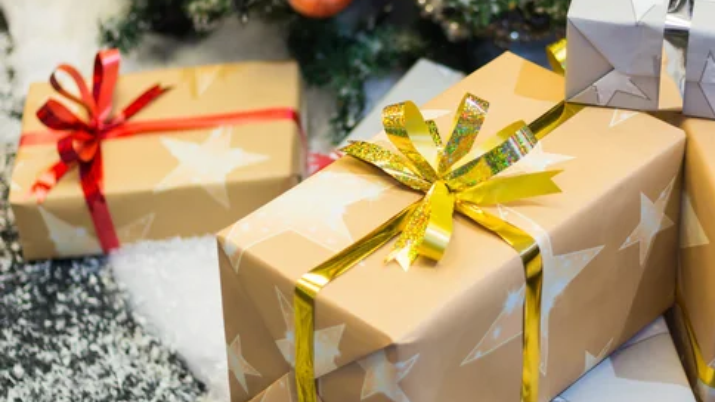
What's the actual width across the gold ribbon bow at (x=449, y=172)? Answer: 0.14 m
Tell which is farther away: the red ribbon at (x=111, y=126) or the gold ribbon bow at (x=449, y=172). Answer: The red ribbon
Before I go further, how long is the kraft paper gift box at (x=167, y=157)? Answer: 0.25 m
